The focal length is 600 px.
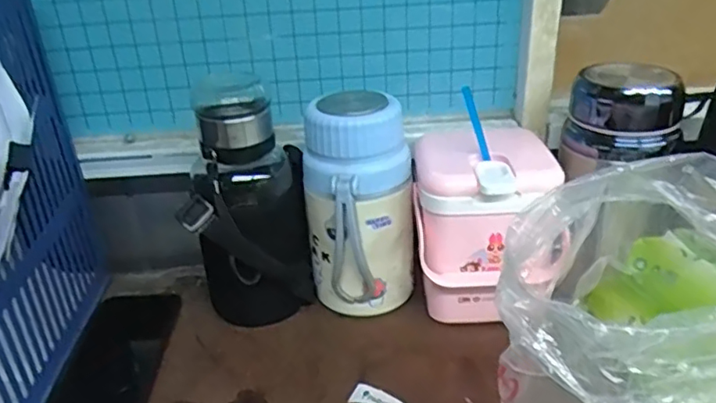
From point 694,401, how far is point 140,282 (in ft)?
1.636

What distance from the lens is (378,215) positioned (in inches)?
19.85

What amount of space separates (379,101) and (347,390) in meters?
0.240

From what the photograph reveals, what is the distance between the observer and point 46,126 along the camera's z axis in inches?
18.70

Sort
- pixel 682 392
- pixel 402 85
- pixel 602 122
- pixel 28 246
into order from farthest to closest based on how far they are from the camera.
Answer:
pixel 402 85 > pixel 602 122 > pixel 28 246 > pixel 682 392

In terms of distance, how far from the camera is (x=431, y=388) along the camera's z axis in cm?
48.3

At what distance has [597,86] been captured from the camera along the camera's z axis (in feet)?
1.612

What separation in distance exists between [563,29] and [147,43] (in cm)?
40.2

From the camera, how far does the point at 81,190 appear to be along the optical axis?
56.2 cm

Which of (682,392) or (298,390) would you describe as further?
(298,390)

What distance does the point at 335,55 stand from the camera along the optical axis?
562 mm

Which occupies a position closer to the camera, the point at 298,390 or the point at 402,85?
the point at 298,390

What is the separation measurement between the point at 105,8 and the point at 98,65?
50 mm

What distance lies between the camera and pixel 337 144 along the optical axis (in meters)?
0.486

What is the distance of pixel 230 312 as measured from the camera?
1.779ft

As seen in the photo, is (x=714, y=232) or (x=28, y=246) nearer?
(x=714, y=232)

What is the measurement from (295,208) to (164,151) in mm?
144

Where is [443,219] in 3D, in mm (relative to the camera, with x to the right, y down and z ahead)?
(70, 15, 491)

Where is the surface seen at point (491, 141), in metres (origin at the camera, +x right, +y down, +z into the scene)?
(0.125, -0.056, 0.563)

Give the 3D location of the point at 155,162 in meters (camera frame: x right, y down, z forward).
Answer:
(-0.191, -0.037, 0.569)

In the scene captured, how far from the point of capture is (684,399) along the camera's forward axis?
29.0cm

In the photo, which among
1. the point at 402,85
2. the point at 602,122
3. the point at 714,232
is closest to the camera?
the point at 714,232

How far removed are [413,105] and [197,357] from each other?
30.6 centimetres
